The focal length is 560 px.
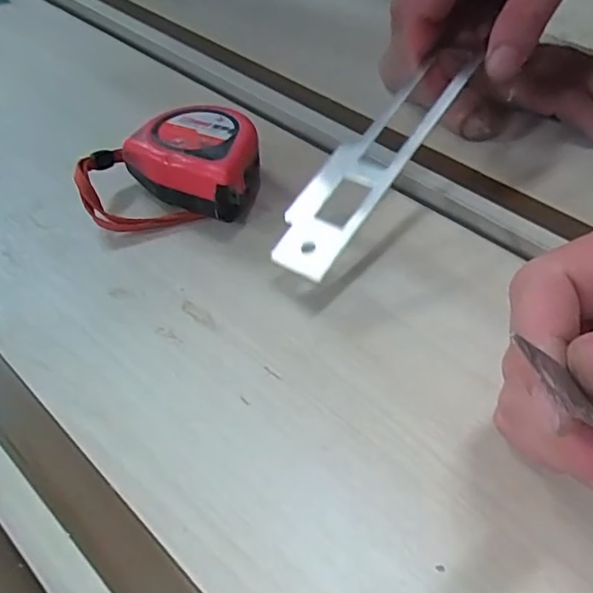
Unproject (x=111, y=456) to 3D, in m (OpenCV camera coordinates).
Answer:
(-0.069, 0.060, 0.209)

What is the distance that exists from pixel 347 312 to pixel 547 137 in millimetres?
207

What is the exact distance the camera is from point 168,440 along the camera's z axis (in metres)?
0.216

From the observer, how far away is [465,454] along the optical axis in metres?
0.213

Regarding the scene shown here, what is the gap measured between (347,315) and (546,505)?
0.112m

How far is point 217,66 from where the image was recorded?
1.405 ft

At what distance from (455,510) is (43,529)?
0.470ft

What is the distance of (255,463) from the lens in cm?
20.9

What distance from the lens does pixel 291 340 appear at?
249 mm

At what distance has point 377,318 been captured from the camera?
262mm

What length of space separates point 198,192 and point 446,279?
0.438ft

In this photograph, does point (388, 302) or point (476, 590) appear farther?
point (388, 302)

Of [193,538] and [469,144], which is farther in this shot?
[469,144]

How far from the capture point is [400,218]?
0.308m

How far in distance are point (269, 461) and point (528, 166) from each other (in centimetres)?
24.8

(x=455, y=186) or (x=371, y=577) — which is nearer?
(x=371, y=577)

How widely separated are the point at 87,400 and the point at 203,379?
47mm

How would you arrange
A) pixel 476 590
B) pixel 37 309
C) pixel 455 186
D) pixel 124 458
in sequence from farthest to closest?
pixel 455 186, pixel 37 309, pixel 124 458, pixel 476 590

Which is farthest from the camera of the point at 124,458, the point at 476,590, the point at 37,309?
the point at 37,309

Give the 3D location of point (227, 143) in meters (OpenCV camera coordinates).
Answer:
(-0.036, -0.081, 0.296)

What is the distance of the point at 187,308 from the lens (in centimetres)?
26.2

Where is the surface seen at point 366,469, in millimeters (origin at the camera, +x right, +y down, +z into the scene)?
(26, 64, 208)

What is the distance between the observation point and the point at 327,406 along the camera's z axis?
0.227 meters
